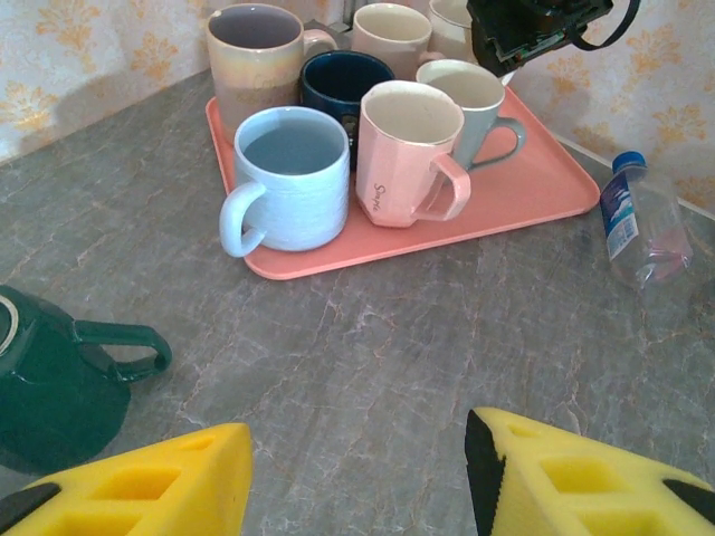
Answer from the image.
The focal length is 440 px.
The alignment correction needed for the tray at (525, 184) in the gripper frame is 18.2 cm to the right and 5.3 cm down.
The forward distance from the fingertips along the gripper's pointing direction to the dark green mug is 10.7 cm.
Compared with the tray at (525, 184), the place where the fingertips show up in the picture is lower.
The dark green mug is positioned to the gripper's left.
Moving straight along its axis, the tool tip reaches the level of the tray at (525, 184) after 40.4 cm.
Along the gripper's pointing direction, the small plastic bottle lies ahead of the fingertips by 30.2 cm.
